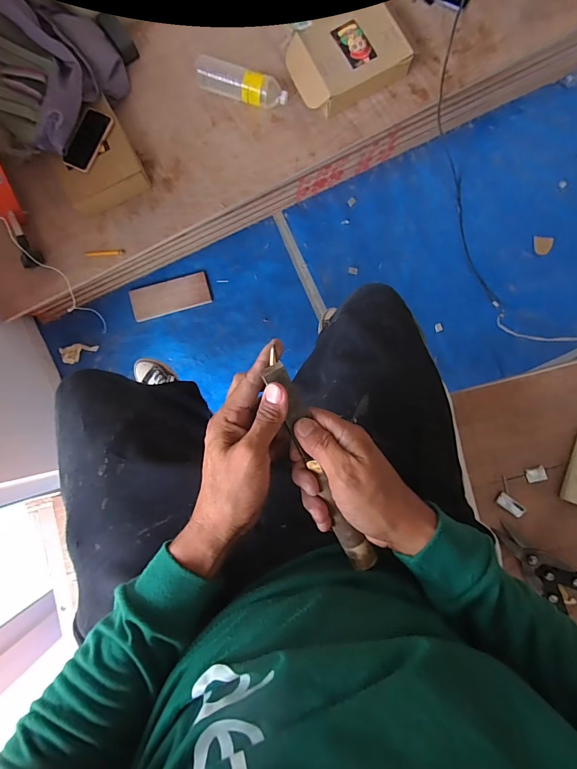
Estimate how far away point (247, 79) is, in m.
1.028
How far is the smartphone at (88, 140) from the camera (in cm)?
98.5
